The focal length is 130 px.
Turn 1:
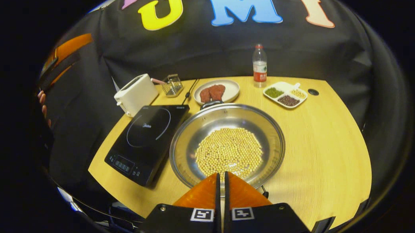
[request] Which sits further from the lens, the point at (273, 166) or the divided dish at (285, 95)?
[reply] The divided dish at (285, 95)
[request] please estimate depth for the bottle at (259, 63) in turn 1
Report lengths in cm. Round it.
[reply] 45 cm
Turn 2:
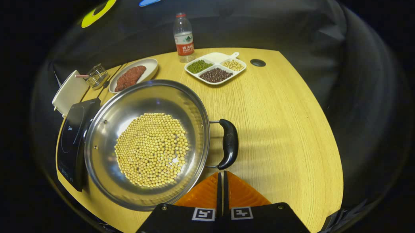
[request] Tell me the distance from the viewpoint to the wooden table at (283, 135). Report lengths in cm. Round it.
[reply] 21 cm
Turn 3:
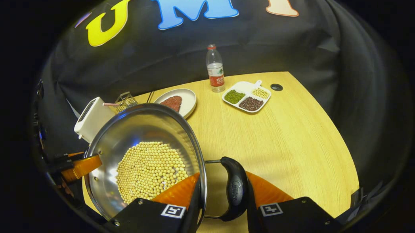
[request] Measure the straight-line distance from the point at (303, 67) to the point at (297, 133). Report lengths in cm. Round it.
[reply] 49 cm
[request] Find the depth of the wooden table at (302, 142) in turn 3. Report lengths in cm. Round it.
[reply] 28 cm
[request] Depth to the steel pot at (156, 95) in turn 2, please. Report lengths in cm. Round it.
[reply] 26 cm
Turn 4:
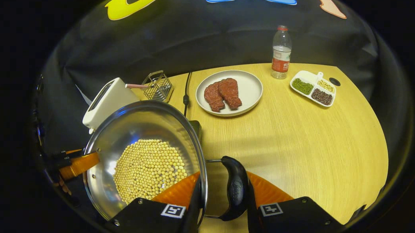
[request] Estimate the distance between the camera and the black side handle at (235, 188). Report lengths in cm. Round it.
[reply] 10 cm
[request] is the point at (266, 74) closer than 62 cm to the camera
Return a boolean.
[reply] True
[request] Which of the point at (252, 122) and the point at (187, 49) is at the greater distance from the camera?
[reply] The point at (187, 49)
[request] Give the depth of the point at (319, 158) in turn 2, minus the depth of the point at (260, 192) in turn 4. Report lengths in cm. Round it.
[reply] 9 cm
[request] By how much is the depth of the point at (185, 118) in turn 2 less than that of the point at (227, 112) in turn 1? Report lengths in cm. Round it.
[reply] 13 cm
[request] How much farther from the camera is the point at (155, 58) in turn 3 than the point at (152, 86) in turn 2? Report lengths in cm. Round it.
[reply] 28 cm
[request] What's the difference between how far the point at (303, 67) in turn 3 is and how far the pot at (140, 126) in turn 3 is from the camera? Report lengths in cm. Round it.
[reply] 27 cm
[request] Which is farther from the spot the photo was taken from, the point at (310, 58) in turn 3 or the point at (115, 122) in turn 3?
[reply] The point at (310, 58) in turn 3
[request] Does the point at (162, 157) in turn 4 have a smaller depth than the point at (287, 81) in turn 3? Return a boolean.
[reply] True
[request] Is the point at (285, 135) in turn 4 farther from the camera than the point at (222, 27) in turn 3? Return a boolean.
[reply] False
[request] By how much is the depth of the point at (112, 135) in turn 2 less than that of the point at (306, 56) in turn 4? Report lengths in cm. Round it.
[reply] 15 cm
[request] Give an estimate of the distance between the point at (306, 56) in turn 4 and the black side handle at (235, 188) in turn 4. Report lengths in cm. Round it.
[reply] 63 cm
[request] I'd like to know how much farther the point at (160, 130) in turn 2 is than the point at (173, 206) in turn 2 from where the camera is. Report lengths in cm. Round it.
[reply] 18 cm
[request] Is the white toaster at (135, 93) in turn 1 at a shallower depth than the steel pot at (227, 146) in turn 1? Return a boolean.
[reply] False
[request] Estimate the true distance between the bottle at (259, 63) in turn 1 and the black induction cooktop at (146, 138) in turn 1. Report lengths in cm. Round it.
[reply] 53 cm
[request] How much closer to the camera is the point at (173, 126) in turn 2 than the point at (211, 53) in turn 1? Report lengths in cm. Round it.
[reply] 37 cm
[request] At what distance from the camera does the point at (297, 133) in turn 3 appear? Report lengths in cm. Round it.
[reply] 30 cm
